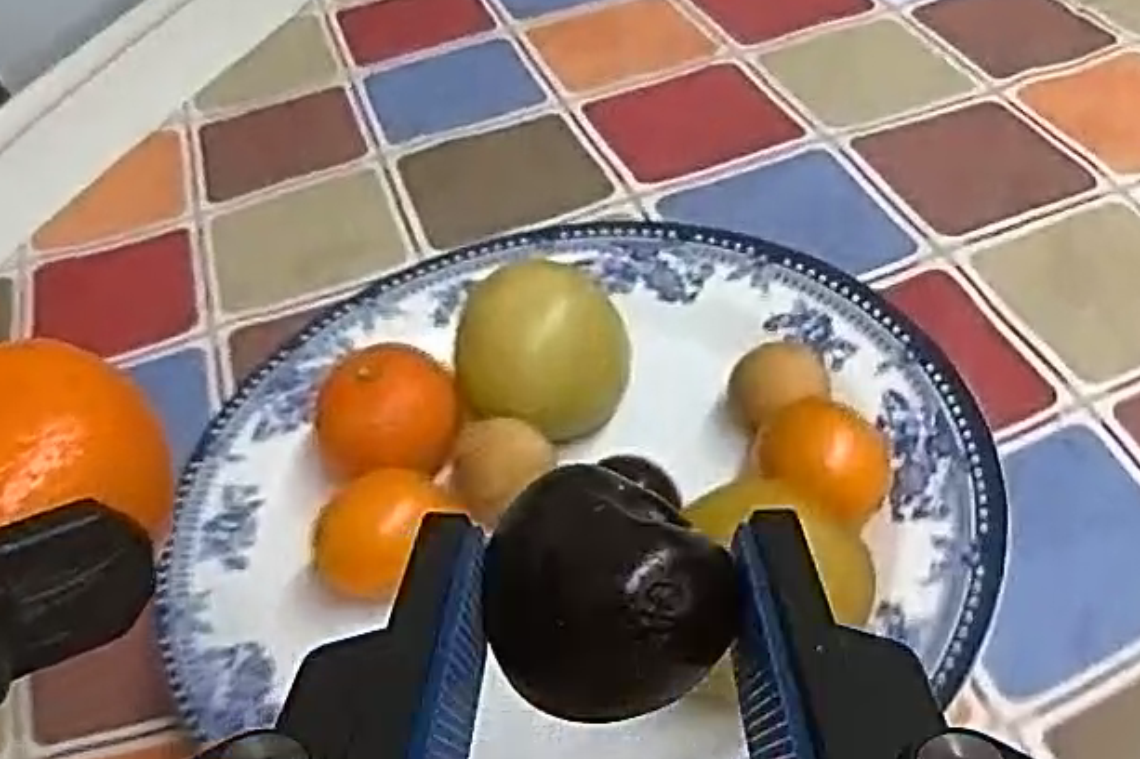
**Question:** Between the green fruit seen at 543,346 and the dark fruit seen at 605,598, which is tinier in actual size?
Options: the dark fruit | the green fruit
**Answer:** the dark fruit

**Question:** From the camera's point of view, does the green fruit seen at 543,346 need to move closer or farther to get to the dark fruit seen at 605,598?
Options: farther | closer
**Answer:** closer

